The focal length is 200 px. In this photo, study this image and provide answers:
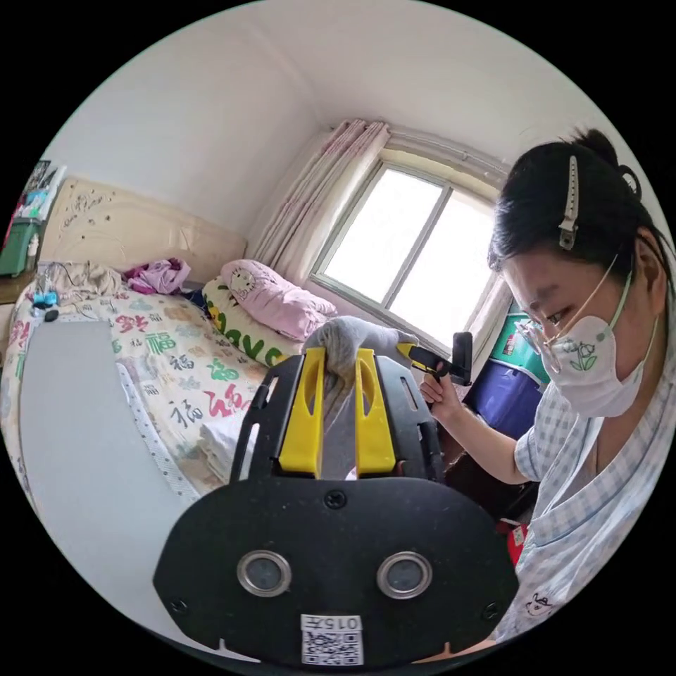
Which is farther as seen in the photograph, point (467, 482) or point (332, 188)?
point (332, 188)

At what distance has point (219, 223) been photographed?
1264 mm

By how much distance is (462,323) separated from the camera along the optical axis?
134.9cm

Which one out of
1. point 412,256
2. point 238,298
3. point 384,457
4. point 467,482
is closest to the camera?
point 384,457

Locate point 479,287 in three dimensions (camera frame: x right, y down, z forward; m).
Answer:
(1.098, -0.443, 1.280)

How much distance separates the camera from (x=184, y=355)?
2.105 feet

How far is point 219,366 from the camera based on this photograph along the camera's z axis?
2.365ft

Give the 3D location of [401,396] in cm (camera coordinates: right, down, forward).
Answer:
(2.8, 2.3, 8.5)

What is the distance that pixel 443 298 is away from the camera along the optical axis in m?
1.384

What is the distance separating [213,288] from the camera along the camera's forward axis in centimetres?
104.4

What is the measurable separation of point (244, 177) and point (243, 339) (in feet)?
4.620

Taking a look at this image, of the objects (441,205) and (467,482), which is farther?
(441,205)

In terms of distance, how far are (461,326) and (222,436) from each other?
62.71 inches

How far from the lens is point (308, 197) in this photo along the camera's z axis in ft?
4.194

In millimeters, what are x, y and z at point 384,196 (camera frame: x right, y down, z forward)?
(392, -1306, 1427)

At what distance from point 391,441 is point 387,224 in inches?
69.59

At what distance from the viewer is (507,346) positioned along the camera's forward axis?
2.739 ft

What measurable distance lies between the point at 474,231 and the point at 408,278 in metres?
0.752

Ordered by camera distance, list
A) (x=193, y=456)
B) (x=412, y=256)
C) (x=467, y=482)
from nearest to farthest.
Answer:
(x=193, y=456)
(x=467, y=482)
(x=412, y=256)

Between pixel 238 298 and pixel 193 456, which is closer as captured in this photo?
pixel 193 456

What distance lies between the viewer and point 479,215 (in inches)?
48.07

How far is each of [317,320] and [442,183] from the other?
5.549ft

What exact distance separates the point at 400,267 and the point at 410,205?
607mm
